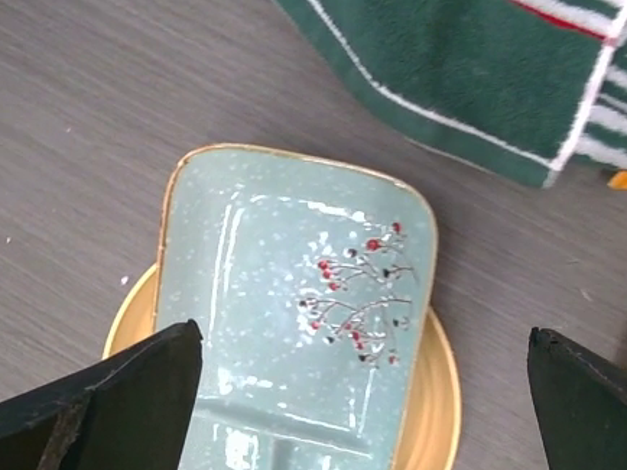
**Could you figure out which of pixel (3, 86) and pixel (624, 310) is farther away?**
pixel (3, 86)

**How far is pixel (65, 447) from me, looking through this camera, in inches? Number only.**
3.4

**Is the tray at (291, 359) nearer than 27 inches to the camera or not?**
yes

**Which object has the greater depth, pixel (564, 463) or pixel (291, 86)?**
pixel (291, 86)

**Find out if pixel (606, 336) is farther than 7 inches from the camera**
yes

